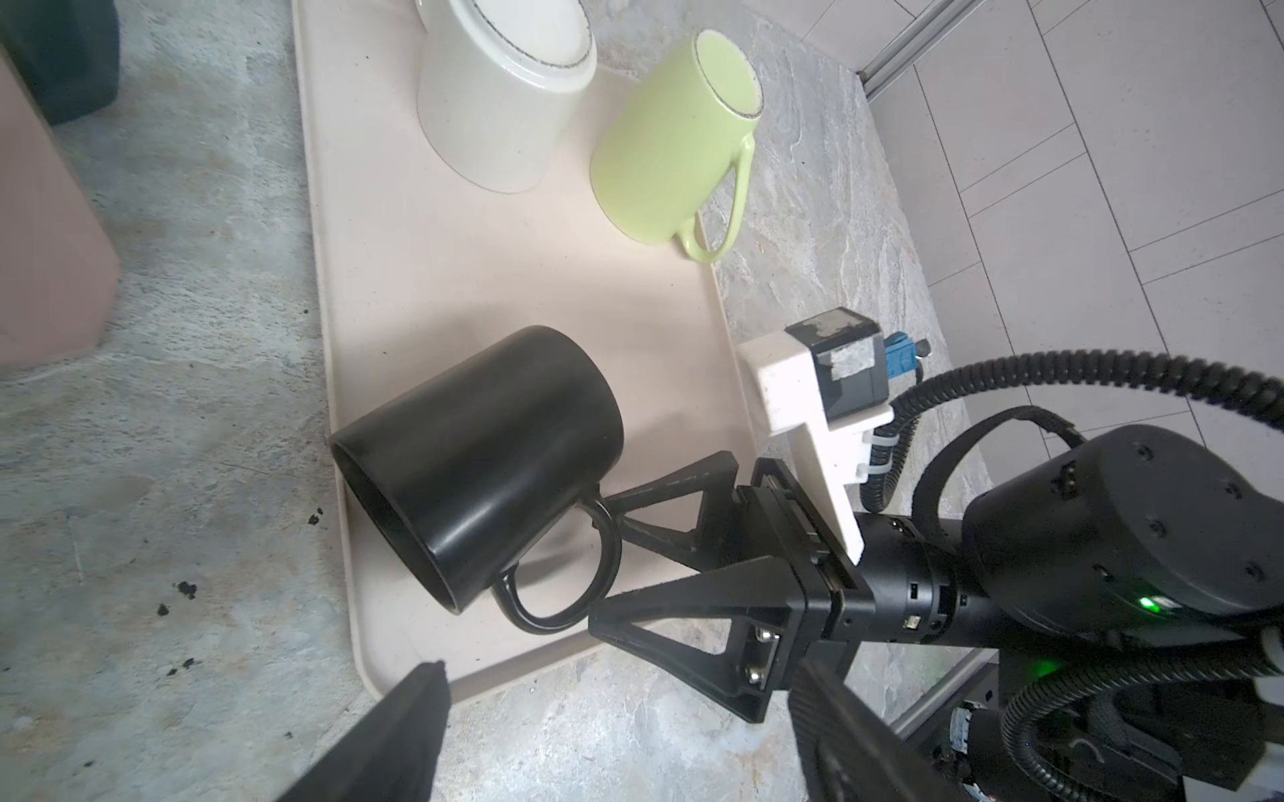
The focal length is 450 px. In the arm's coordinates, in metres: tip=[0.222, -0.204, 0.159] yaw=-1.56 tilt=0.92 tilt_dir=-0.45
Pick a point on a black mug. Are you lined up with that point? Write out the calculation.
Black mug: pixel (465, 466)
Going straight down, the gripper lands at: (455, 635)
Offset right in the image ≈ -0.019 m, ignoring height (the point only appears right of the landing spot because of the viewpoint)
Offset up in the image ≈ 0.058 m
Image right, in the arm's axes = (cos(yaw), sin(yaw)) = (cos(-1.56), sin(-1.56)) = (0.011, -1.000)
Image up, in the arm's axes = (-sin(yaw), cos(yaw)) = (1.000, 0.011)
Move = offset right × image right + offset up × image up = -0.019 × (0.011, -1.000) + 0.058 × (1.000, 0.011) = (0.058, 0.020) m
Target = tip + move = (0.222, -0.204) + (0.058, 0.020) = (0.280, -0.184) m
Distance to move = √(0.058² + 0.020²) = 0.061 m
Lined up (within 0.02 m)? 0.061 ≥ 0.02, so no
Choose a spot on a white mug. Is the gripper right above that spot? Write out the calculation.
White mug: pixel (510, 54)
Going straight down, the gripper lands at: (455, 635)
Offset right in the image ≈ -0.020 m, ignoring height (the point only appears right of the landing spot because of the viewpoint)
Offset up in the image ≈ 0.248 m
Image right, in the arm's axes = (cos(yaw), sin(yaw)) = (cos(-1.56), sin(-1.56)) = (0.011, -1.000)
Image up, in the arm's axes = (-sin(yaw), cos(yaw)) = (1.000, 0.011)
Move = offset right × image right + offset up × image up = -0.020 × (0.011, -1.000) + 0.248 × (1.000, 0.011) = (0.248, 0.023) m
Target = tip + move = (0.222, -0.204) + (0.248, 0.023) = (0.470, -0.181) m
Distance to move = √(0.248² + 0.023²) = 0.249 m
Lined up (within 0.02 m)? 0.249 ≥ 0.02, so no
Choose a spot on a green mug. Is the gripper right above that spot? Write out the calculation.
Green mug: pixel (679, 138)
Going straight down, the gripper lands at: (455, 635)
Offset right in the image ≈ 0.086 m
Offset up in the image ≈ 0.264 m
Image right, in the arm's axes = (cos(yaw), sin(yaw)) = (cos(-1.56), sin(-1.56)) = (0.011, -1.000)
Image up, in the arm's axes = (-sin(yaw), cos(yaw)) = (1.000, 0.011)
Move = offset right × image right + offset up × image up = 0.086 × (0.011, -1.000) + 0.264 × (1.000, 0.011) = (0.265, -0.083) m
Target = tip + move = (0.222, -0.204) + (0.265, -0.083) = (0.487, -0.287) m
Distance to move = √(0.265² + (-0.083)²) = 0.278 m
Lined up (within 0.02 m)? 0.278 ≥ 0.02, so no
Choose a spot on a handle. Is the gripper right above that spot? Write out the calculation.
Handle: pixel (693, 248)
Going straight down, the gripper lands at: (455, 635)
Offset right in the image ≈ 0.147 m
Offset up in the image ≈ 0.255 m
Image right, in the arm's axes = (cos(yaw), sin(yaw)) = (cos(-1.56), sin(-1.56)) = (0.011, -1.000)
Image up, in the arm's axes = (-sin(yaw), cos(yaw)) = (1.000, 0.011)
Move = offset right × image right + offset up × image up = 0.147 × (0.011, -1.000) + 0.255 × (1.000, 0.011) = (0.257, -0.144) m
Target = tip + move = (0.222, -0.204) + (0.257, -0.144) = (0.479, -0.348) m
Distance to move = √(0.257² + (-0.144)²) = 0.295 m
Lined up (within 0.02 m)? 0.295 ≥ 0.02, so no
